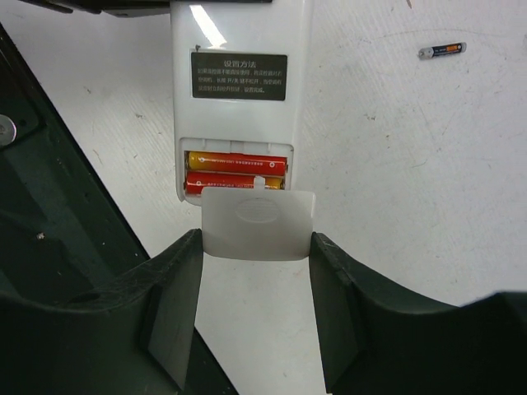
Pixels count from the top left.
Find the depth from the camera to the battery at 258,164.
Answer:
Estimated at 13.6 centimetres.
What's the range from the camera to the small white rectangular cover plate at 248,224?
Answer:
I'd estimate 14.6 centimetres.
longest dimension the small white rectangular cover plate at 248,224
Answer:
Estimated 5.0 centimetres.
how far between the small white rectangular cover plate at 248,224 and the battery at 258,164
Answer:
The distance is about 2.8 centimetres.
